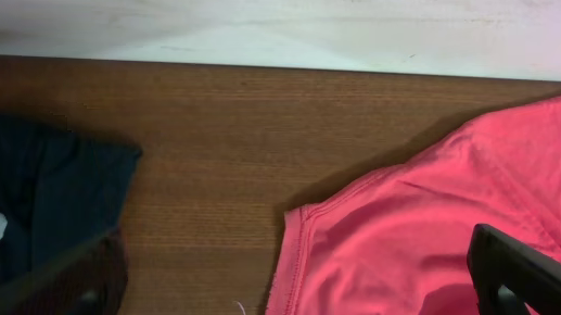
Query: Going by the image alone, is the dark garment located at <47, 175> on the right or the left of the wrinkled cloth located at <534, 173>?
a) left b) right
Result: a
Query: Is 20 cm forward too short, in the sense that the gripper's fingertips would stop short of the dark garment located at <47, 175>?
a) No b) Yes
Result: a
